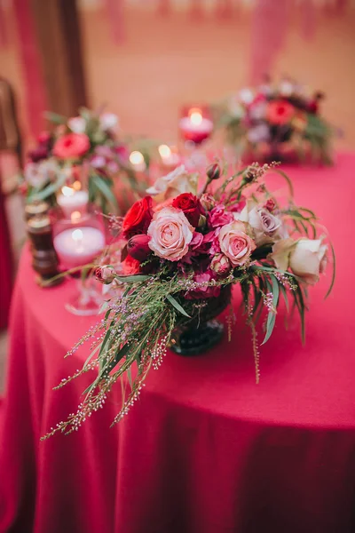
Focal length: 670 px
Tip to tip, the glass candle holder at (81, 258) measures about 17 centimetres.
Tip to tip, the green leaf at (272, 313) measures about 9 centimetres.
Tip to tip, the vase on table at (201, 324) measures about 13 centimetres.
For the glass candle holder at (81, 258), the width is 7 centimetres.
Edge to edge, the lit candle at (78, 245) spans 8 centimetres.
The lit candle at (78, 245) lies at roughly 113 centimetres from the camera.
